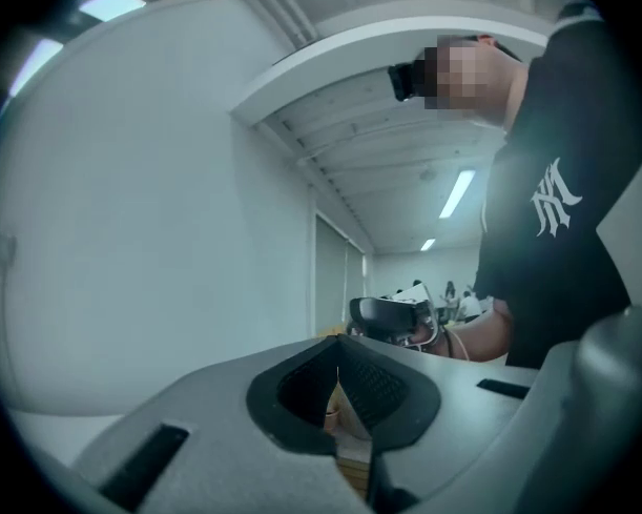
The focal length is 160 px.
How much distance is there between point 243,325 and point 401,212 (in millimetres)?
3157

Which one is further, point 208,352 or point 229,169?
point 229,169

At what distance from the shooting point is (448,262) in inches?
139.37

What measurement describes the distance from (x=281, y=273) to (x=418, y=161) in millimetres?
2084

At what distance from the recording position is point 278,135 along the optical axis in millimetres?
1227

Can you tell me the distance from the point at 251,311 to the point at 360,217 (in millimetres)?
2737

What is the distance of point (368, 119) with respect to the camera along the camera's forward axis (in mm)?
1178

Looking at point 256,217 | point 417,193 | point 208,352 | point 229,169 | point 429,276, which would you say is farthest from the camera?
point 429,276

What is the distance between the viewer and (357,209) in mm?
2862

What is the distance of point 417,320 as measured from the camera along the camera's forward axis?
0.182 meters

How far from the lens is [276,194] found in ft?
4.527

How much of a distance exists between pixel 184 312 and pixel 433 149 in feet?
8.653

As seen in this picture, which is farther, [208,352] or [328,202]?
[328,202]

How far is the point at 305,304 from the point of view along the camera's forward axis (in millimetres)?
1632

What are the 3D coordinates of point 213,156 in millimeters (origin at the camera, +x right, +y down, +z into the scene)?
(-706, -656, 828)

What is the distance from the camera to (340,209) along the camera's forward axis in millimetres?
2460

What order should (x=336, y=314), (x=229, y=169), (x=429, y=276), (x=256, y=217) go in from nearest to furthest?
(x=229, y=169) < (x=256, y=217) < (x=336, y=314) < (x=429, y=276)

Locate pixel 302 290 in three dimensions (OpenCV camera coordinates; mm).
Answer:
(-196, 346, 1608)

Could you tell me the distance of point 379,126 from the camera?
1245 mm

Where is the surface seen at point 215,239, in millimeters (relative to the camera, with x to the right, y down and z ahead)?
(-632, -107, 860)

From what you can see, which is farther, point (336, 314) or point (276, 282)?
point (336, 314)

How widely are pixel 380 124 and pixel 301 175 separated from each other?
1011 millimetres

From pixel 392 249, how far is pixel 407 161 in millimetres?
2994
